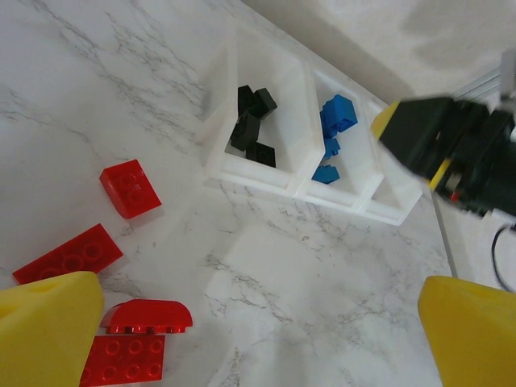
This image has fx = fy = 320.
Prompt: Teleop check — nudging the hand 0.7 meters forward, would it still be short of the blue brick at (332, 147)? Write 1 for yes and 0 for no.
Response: 0

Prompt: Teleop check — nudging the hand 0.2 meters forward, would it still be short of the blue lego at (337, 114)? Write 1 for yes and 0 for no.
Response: 1

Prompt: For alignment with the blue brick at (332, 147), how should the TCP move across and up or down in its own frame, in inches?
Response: It's 4.1 inches right and 4.0 inches down.

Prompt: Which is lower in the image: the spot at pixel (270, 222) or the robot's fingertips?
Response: In the image, the robot's fingertips appear lower than the spot at pixel (270, 222).

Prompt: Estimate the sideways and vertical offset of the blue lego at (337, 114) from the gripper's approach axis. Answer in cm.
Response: Move the gripper 10.5 centimeters right and 5.1 centimeters down.

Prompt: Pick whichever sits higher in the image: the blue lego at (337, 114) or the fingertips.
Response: In the image, the blue lego at (337, 114) appears higher than the fingertips.

